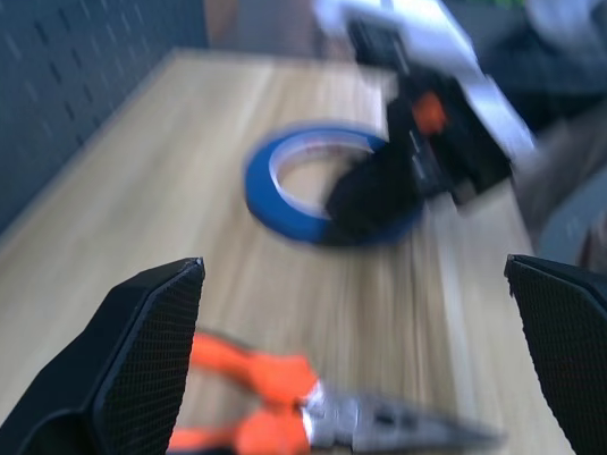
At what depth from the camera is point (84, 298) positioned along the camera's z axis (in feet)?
0.715

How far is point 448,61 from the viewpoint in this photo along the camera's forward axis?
0.166 metres

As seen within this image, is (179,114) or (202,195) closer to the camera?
(202,195)

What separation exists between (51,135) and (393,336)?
0.774ft

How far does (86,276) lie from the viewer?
228 millimetres

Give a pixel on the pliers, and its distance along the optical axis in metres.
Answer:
[279, 439], 0.159 metres

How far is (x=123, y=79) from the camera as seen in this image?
358 mm

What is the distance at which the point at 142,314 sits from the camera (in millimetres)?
72

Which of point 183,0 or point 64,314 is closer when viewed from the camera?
point 64,314

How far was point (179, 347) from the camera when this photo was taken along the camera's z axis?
8.7cm

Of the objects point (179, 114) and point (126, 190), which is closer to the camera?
point (126, 190)

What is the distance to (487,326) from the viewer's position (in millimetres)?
208

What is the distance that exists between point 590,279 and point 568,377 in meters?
0.018

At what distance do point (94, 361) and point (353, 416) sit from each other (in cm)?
12.8

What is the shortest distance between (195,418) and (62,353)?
12.4cm

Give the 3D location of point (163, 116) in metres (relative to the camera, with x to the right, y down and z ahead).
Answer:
(-0.106, -0.085, 0.347)

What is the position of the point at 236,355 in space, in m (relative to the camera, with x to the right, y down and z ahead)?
(-0.027, 0.053, 0.185)

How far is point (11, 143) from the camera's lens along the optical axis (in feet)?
0.814
